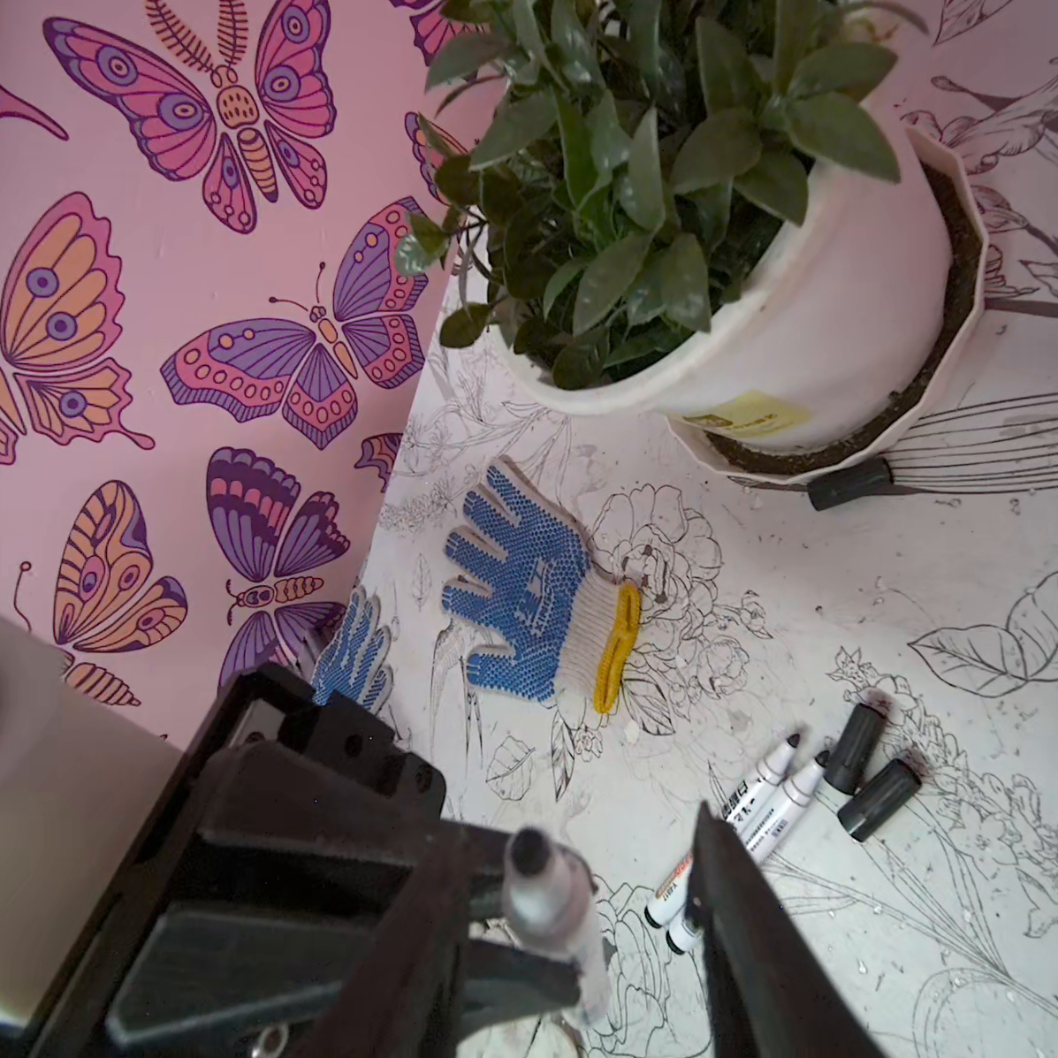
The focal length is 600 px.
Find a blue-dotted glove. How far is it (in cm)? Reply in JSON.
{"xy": [533, 590], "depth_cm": 42.0}
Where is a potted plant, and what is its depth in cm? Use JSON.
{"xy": [733, 130], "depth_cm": 13.1}
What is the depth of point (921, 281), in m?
0.228
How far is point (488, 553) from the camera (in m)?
0.471
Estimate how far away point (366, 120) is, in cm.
57.4
